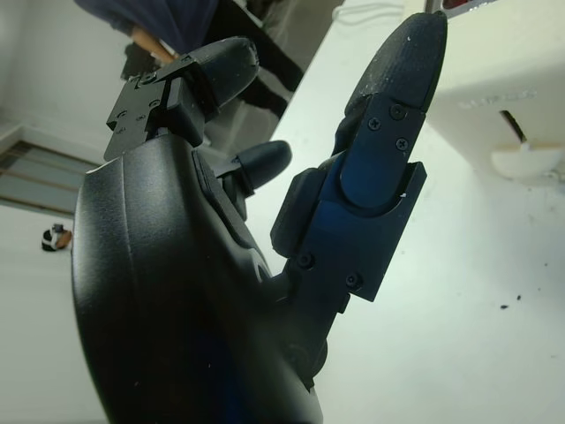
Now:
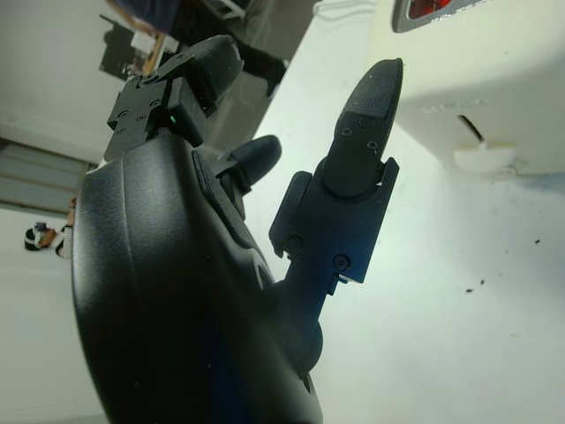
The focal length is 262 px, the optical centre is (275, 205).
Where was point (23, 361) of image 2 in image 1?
[33, 361]
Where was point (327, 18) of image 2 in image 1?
[347, 23]
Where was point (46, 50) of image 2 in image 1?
[70, 59]
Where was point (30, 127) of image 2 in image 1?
[52, 132]
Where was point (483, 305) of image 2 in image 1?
[520, 323]
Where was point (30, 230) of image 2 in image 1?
[47, 232]
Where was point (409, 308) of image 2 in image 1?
[435, 325]
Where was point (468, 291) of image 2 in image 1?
[503, 307]
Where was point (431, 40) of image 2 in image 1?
[469, 29]
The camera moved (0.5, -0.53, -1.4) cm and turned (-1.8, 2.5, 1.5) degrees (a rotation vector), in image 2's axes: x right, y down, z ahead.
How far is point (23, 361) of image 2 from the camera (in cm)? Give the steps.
In image 1: (33, 361)
Lens distortion: too large to triangulate
Estimated depth ≈ 146.0 cm
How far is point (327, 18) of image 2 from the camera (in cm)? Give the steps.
In image 1: (347, 23)
Lens distortion: small
Corrected for the turn = (347, 23) rotated by (1.8, -2.5, -1.5) degrees = (331, 11)
Disparity in y = 11 - 18 = -7 px, too small to triangulate
Estimated depth ≈ 50.3 cm
